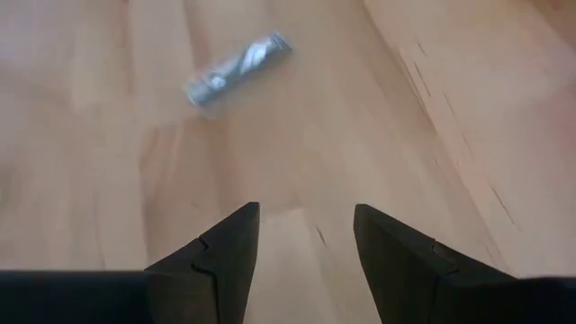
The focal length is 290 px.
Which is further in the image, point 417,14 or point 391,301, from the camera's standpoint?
point 417,14

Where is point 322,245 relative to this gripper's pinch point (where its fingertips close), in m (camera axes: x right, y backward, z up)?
(0.010, -0.050, -0.025)

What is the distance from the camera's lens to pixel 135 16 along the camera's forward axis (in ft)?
0.783

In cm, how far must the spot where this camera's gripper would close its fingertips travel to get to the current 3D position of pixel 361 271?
6.4

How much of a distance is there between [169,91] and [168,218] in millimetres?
91

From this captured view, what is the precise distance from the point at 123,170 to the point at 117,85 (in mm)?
70

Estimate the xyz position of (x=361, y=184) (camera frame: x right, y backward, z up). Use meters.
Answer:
(0.044, -0.170, -0.012)

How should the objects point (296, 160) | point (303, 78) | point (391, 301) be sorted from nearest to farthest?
point (391, 301) → point (296, 160) → point (303, 78)

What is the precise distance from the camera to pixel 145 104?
204 millimetres

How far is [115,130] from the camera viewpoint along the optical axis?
0.649 feet

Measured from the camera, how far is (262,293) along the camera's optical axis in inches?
5.98

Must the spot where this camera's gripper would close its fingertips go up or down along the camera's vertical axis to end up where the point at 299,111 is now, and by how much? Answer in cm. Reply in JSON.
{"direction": "up", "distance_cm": 5.3}

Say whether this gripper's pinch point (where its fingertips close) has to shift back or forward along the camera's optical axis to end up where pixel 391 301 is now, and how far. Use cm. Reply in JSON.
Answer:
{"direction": "back", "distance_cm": 3.2}

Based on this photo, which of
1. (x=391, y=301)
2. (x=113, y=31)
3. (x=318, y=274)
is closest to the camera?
(x=391, y=301)

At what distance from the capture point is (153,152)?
18.9 cm

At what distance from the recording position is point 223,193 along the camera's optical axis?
174 mm

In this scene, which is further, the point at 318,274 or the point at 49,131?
the point at 49,131

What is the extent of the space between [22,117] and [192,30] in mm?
138

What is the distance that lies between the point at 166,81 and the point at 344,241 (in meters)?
0.164

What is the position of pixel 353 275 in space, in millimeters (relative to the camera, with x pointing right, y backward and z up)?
(35, -152, -58)

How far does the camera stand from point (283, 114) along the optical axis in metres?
0.191

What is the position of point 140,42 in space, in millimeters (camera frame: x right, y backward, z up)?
(-113, -227, 95)

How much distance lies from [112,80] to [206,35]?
78mm

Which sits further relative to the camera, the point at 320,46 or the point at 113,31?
the point at 113,31

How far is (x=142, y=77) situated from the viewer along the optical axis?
0.699 feet

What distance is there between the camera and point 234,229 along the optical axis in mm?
81

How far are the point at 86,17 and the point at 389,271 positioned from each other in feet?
0.975
